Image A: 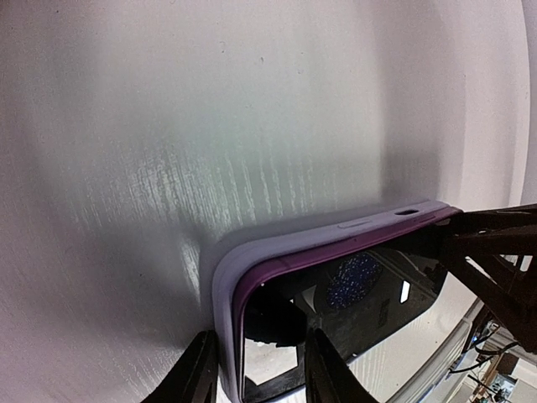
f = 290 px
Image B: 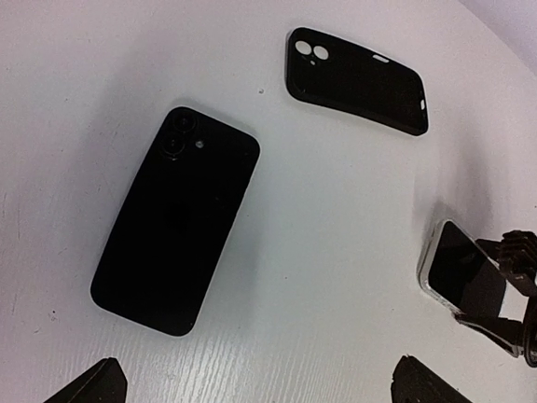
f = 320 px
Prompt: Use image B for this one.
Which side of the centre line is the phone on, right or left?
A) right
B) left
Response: B

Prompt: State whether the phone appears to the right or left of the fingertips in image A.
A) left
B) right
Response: B

